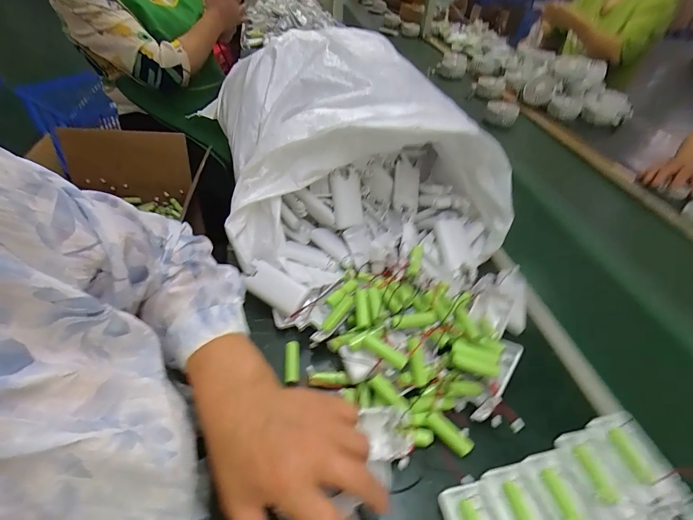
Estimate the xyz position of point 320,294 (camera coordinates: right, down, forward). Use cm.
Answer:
(-3.3, 4.4, 44.2)

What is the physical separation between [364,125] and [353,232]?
6.29 inches

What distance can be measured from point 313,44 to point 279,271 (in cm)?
36.8

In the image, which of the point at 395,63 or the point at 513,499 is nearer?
the point at 513,499

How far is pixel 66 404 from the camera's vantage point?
0.20 m

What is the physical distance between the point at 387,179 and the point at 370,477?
0.44m

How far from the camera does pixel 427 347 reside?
0.39 metres

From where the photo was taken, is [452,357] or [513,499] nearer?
[513,499]

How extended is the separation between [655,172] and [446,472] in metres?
0.88

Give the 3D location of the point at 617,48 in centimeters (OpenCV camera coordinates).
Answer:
(105.4, -82.1, 135.0)

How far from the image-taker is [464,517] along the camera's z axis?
11.93 inches

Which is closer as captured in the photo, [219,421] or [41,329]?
[41,329]

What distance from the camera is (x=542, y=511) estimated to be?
12.15 inches

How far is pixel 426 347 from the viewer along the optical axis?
386 mm

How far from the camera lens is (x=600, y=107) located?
1087mm

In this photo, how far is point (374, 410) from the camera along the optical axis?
0.33 metres

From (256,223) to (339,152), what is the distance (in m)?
0.15

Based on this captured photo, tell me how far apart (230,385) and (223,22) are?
1.05 m

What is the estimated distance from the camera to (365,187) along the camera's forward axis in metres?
0.55

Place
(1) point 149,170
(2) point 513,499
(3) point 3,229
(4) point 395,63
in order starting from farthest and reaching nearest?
(1) point 149,170
(4) point 395,63
(2) point 513,499
(3) point 3,229

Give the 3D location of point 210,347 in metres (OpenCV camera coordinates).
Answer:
(-0.117, 0.075, 0.300)

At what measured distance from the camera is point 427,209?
54.1cm

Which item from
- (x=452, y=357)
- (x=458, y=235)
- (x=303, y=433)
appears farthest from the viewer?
(x=458, y=235)
